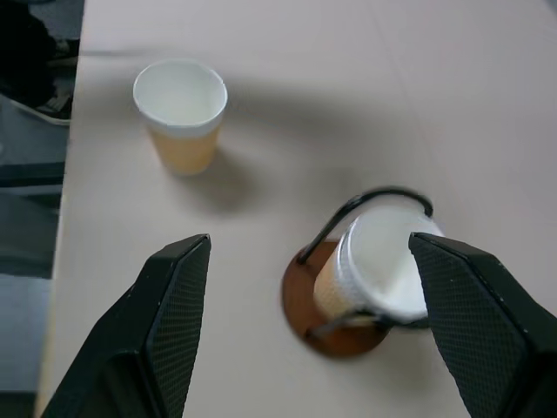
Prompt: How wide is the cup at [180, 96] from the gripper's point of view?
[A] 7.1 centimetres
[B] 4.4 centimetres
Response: [A]

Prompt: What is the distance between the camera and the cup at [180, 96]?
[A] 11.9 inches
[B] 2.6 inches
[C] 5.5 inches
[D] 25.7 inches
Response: [A]

